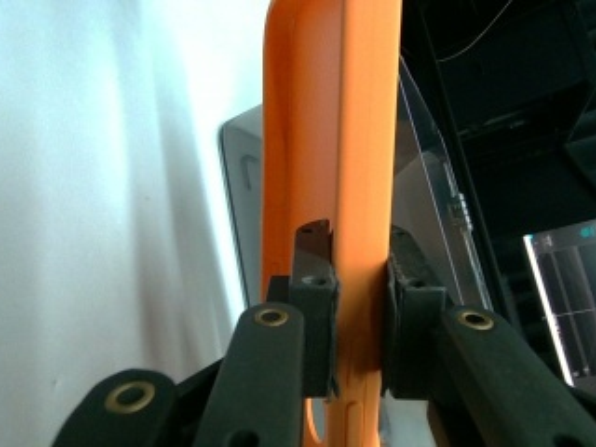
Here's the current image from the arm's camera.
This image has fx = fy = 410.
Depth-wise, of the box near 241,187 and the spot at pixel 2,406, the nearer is the spot at pixel 2,406.
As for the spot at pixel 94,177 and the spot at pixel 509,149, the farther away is the spot at pixel 509,149.
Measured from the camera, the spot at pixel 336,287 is 0.077m away.
